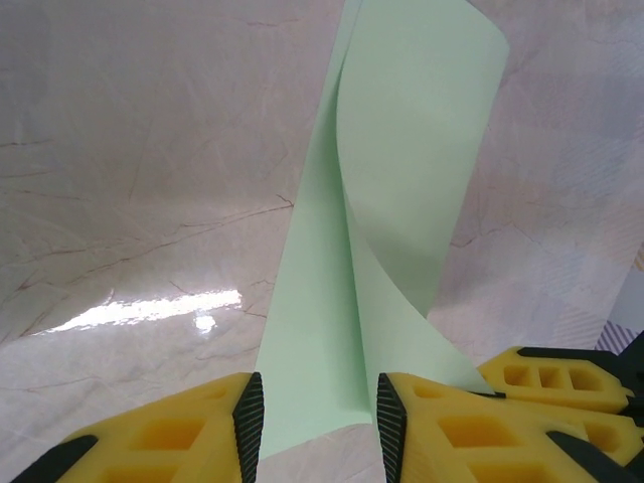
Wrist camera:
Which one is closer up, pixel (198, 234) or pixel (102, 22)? pixel (102, 22)
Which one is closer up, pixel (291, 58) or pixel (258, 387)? pixel (258, 387)
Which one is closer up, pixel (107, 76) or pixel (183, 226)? pixel (107, 76)
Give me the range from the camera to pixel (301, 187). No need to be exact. 132mm
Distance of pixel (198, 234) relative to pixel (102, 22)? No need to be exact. 56mm
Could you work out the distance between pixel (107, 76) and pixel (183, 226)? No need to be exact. 41mm
